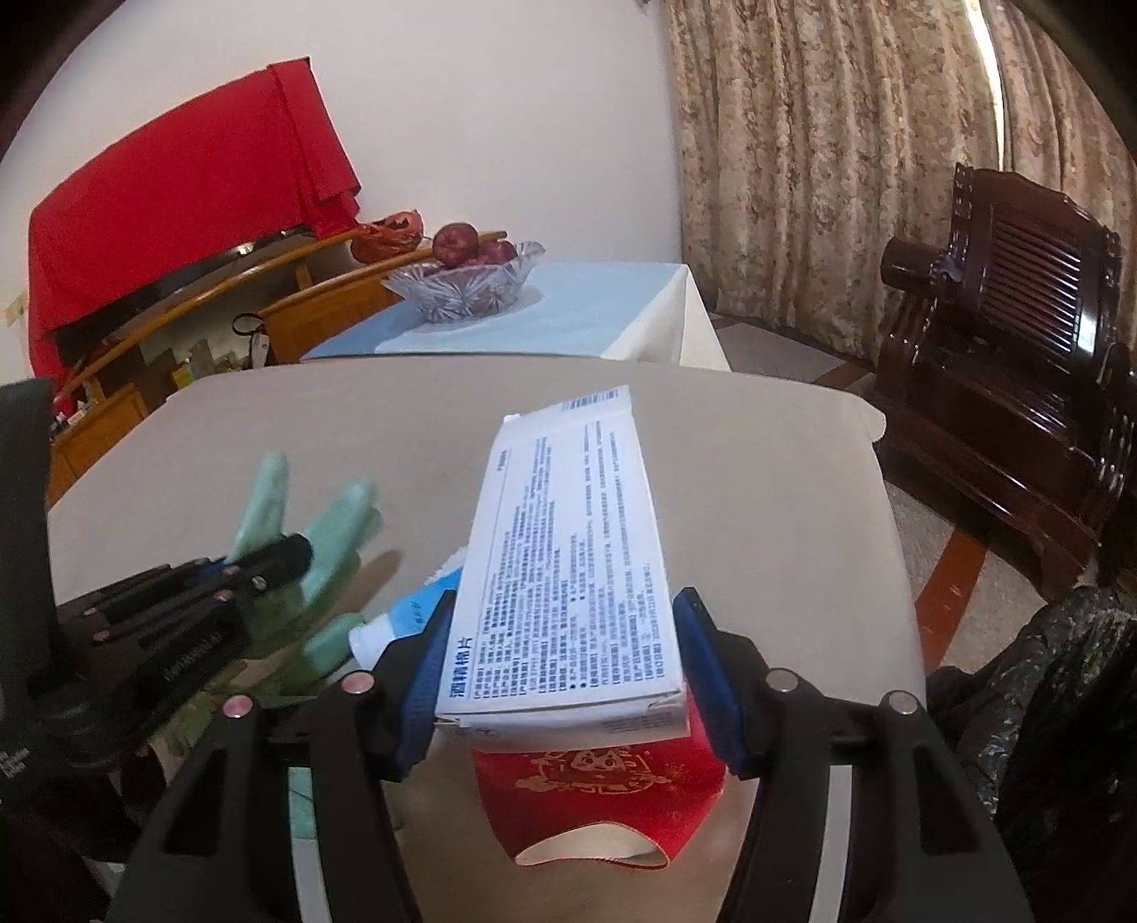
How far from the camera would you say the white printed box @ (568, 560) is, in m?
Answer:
0.111 m.
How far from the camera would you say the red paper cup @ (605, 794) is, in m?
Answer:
0.095 m.
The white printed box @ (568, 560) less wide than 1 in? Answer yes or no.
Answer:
no
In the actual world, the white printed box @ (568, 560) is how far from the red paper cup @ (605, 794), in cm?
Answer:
That's roughly 6.6 cm.
